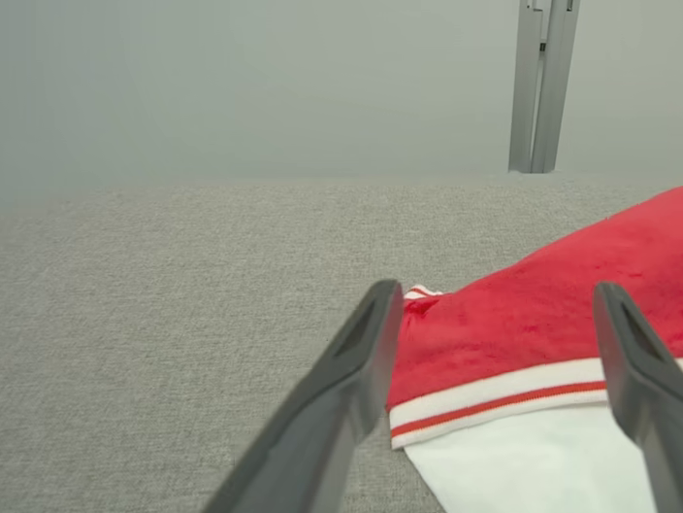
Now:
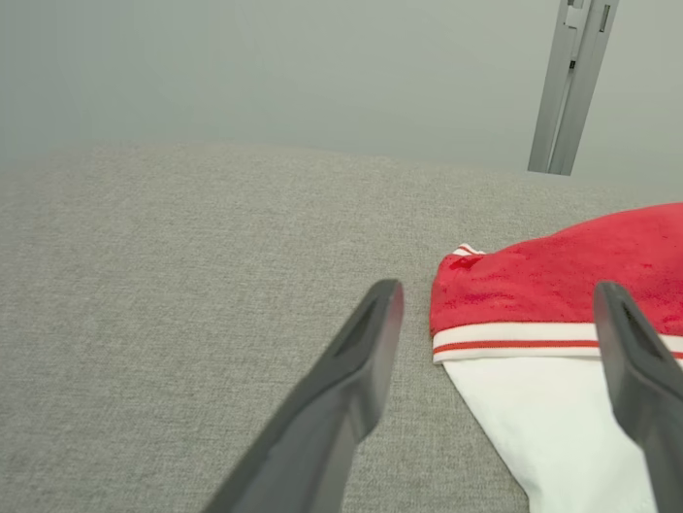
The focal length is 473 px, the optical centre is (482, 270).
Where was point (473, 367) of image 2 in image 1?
[440, 448]
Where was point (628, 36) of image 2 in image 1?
[597, 12]
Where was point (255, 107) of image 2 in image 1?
[212, 136]
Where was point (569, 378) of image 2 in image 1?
[560, 438]
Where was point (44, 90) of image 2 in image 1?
out of view
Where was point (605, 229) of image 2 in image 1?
[586, 248]
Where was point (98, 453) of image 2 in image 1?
out of view
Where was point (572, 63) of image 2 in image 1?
[542, 46]
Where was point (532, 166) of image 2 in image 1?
[512, 166]
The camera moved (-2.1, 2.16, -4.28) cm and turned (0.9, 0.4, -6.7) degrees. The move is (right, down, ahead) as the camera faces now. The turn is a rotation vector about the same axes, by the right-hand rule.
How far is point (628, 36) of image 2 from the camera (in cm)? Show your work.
In image 1: (597, 12)
Lens distortion: small
With the camera's turn undone = (597, 12) rotated by (-0.9, -0.4, 6.7) degrees = (621, 37)
Parallax in x = 621 − 628 = -7 px, too small to triangulate
Depth ≈ 67.3 cm
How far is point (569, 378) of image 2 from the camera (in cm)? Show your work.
In image 1: (560, 438)
Lens distortion: small
With the camera's turn undone = (560, 438) rotated by (-0.9, -0.4, 6.7) degrees = (536, 454)
Parallax in y = 454 − 378 = 76 px
Pixels from centre = 454 − 270 = 184 px
Depth = (focal length × move down − pixels from centre × move ahead) / parallax = (473 × 2.16 − 184 × (-4.28)) / 76 = (1021.68 − (-787.52)) / 76 = 1809.2 / 76 = 23.8 cm
